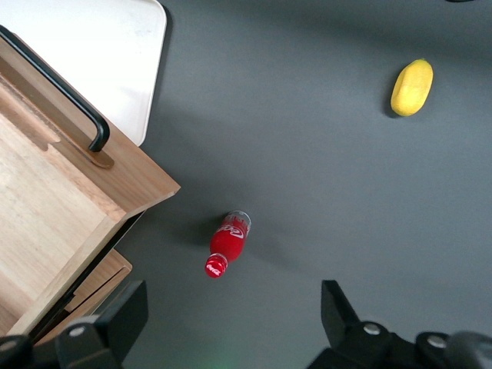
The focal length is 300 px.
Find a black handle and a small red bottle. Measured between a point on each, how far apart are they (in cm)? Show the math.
Black handle: pixel (18, 45), depth ≈ 28.7 cm
Small red bottle: pixel (227, 241), depth ≈ 45.9 cm
Difference in the image plane ≈ 29.6 cm
Depth difference = 45.9 − 28.7 = 17.2 cm
Straight-line distance = √(difference in the image plane² + depth difference²) = √(29.6² + 17.2²) = 34.2 cm
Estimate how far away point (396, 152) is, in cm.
53.3
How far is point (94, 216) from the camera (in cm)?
36.5
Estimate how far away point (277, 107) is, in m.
0.536
